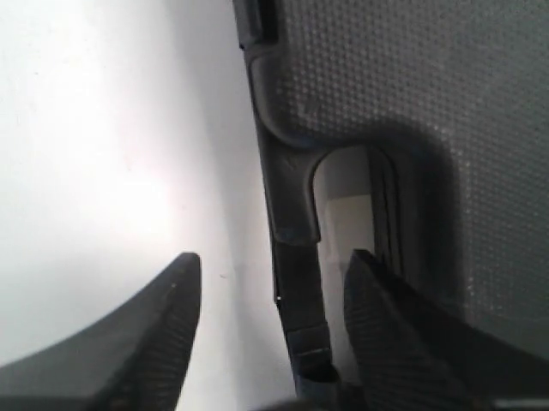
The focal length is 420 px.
- distance from camera to pixel <545, 34> in centimeters? Roughly is fine.
- 10 centimeters
- distance from camera to pixel <434, 83> in centimeters? Roughly is fine.
- 10 centimeters
- distance from camera to pixel <390, 78> in centimeters? Roughly is fine.
- 10 centimeters
